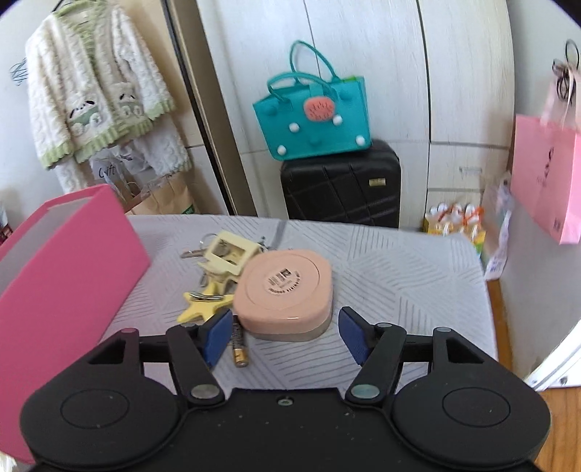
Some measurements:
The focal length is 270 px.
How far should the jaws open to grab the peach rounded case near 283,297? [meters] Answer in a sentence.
The width of the peach rounded case near 283,297 is 0.072 meters.
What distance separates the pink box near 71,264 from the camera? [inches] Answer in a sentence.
Seen from the camera, the pink box near 71,264 lies at a depth of 7.5 inches.
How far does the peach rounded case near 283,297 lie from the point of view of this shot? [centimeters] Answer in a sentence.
The distance between the lens and the peach rounded case near 283,297 is 19.1 centimeters.
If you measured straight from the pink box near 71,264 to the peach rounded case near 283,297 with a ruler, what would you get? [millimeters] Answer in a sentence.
The estimated distance from the peach rounded case near 283,297 to the pink box near 71,264 is 194 millimeters.
